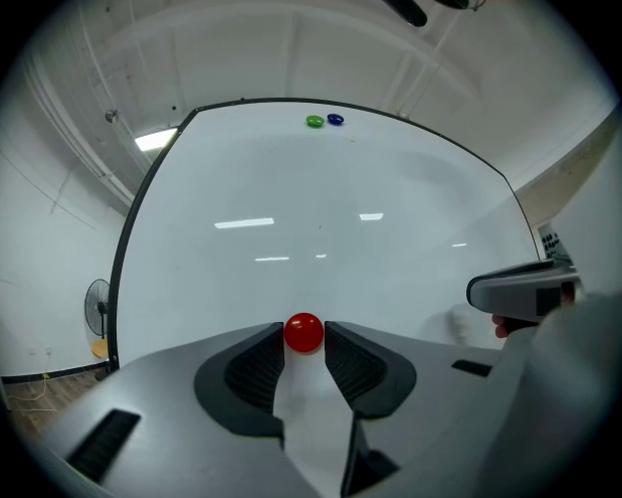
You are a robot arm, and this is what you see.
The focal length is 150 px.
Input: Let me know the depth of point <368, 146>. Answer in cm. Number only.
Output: 19.6
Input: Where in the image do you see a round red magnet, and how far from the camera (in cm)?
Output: <302, 333>, 10.6 cm
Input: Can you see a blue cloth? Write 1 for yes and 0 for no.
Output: 0
